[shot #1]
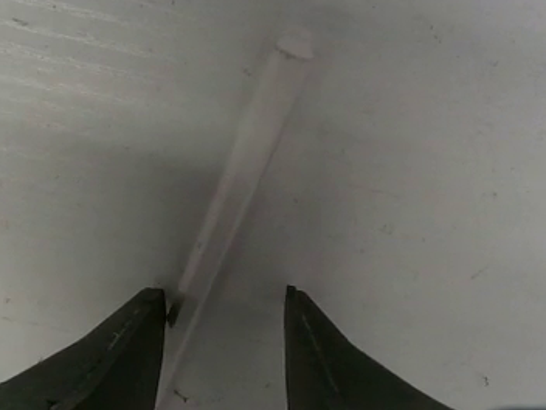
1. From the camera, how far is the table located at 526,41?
around 12.5 cm
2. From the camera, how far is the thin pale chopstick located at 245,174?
around 13.6 cm
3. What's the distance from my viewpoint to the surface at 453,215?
around 14.4 cm
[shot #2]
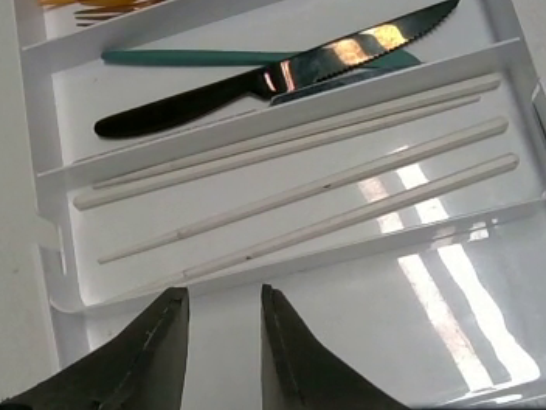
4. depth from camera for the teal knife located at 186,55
around 36.1 cm
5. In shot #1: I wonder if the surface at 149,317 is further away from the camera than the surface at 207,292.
no
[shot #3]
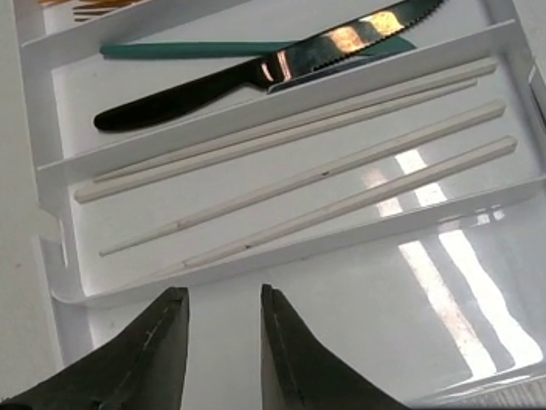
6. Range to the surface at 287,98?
around 32.7 cm
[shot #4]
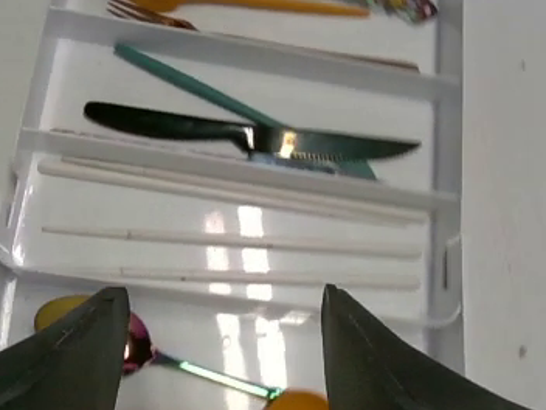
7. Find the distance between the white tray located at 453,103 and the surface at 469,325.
around 14.6 cm
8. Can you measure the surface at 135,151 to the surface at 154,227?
around 4.7 cm
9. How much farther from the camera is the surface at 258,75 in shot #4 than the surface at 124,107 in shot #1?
28.4 cm
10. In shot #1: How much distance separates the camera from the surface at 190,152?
around 13.2 cm
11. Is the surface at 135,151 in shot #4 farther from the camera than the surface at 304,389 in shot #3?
yes
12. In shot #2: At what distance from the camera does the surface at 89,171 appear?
around 34.2 cm
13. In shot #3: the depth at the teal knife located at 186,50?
around 36.3 cm
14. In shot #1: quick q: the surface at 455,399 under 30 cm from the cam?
yes
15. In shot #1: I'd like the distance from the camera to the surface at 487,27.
around 12.4 cm
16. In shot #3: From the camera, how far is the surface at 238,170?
around 34.4 cm
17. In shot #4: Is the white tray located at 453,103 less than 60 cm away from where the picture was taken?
yes
